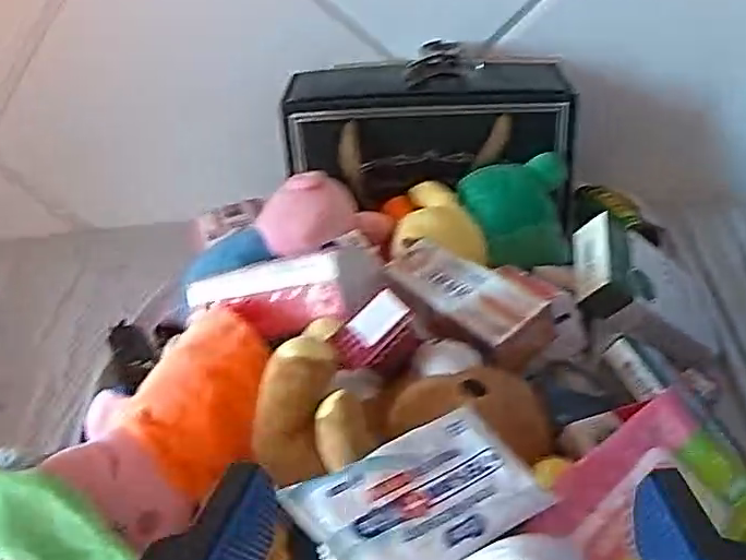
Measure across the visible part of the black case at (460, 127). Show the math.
Physical size ≈ 27.3 cm
Edges: (280, 121), (575, 131)
Size in the image = sqrt((575 - 280)^2 + (131 - 121)^2) = 295 px
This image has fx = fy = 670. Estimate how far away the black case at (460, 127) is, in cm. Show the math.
Depth = focal length * physical size / size in the image = 670 * 27.3 / 295 = 62.0 cm
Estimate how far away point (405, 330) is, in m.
0.358
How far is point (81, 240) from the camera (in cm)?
72.9
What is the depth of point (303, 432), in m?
0.338
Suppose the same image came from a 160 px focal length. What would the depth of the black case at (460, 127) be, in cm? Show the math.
Depth = focal length * physical size / size in the image = 160 * 27.3 / 295 = 14.8 cm
